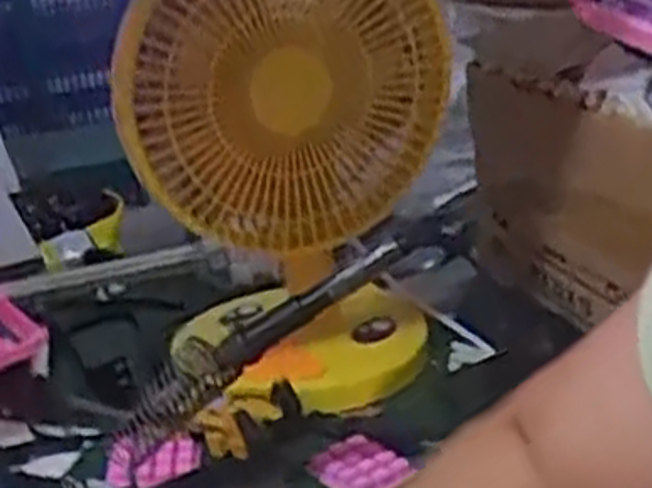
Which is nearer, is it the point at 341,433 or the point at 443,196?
the point at 341,433

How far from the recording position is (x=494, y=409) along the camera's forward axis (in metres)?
0.440

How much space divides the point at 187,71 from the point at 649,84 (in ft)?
0.952

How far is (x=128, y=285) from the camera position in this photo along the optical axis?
1.058 meters

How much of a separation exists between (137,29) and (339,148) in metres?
0.162

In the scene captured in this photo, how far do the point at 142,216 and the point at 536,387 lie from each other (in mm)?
2231

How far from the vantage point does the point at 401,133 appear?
82.5 centimetres

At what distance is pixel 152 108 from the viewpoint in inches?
28.21

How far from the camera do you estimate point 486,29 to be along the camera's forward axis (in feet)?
6.810

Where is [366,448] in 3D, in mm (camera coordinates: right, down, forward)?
(26, 131, 731)

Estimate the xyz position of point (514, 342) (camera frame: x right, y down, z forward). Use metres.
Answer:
(0.137, 0.072, 0.843)

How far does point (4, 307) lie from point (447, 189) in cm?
41.8

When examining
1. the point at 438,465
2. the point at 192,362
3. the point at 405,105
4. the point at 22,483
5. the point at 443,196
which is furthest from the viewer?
the point at 443,196

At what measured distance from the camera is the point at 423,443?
2.430ft

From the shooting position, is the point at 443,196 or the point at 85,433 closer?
the point at 85,433

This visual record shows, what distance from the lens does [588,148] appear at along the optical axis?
0.787 meters

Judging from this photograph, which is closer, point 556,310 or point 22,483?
point 22,483

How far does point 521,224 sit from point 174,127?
12.48 inches

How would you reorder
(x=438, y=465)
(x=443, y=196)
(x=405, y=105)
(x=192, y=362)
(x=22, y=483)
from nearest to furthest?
(x=438, y=465)
(x=192, y=362)
(x=22, y=483)
(x=405, y=105)
(x=443, y=196)

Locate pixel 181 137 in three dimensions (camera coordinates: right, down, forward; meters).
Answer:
(-0.092, -0.068, 0.736)

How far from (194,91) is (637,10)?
276mm

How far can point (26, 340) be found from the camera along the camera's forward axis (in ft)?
2.915

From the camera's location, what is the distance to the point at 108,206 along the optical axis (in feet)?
8.493
